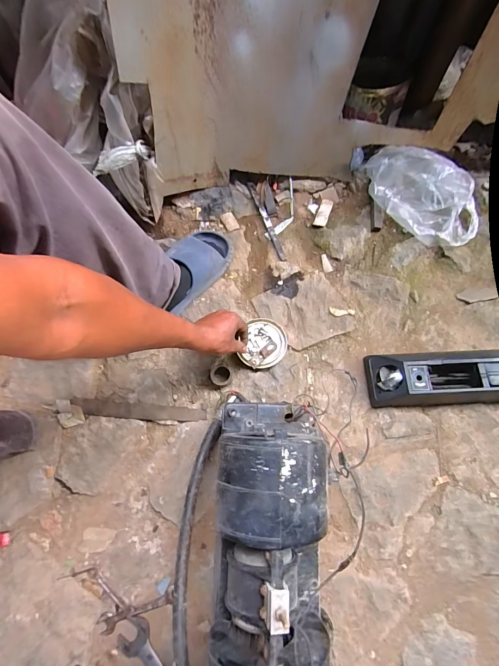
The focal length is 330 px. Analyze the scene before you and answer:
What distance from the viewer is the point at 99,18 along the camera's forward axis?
0.49 metres

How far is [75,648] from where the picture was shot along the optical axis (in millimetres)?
535

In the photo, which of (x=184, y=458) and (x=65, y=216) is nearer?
(x=65, y=216)

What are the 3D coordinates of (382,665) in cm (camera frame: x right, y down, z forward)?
(21.7, 54.5, 54.1)

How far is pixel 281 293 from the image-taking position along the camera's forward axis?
0.72m

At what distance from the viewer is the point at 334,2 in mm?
545

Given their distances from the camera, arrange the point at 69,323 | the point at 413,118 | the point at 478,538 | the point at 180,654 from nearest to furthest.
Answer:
the point at 69,323, the point at 180,654, the point at 478,538, the point at 413,118

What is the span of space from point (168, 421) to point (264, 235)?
0.46m

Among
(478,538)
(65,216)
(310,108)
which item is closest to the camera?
(65,216)

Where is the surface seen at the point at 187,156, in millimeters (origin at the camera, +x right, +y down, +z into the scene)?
(-133, -376, 705)

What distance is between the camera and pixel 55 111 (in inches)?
23.18

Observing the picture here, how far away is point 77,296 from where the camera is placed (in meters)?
0.30

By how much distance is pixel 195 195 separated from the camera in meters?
0.79

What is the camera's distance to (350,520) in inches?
23.58

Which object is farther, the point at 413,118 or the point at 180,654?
the point at 413,118

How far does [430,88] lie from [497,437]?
0.83 meters

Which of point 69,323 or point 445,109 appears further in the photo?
point 445,109

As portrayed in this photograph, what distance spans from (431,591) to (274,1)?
3.371ft

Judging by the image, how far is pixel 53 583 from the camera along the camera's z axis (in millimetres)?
564

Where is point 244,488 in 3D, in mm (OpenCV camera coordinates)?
(-5, 164, 349)

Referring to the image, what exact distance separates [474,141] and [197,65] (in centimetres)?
75.9

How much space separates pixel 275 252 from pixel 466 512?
24.81 inches

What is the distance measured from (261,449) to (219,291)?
44.3cm
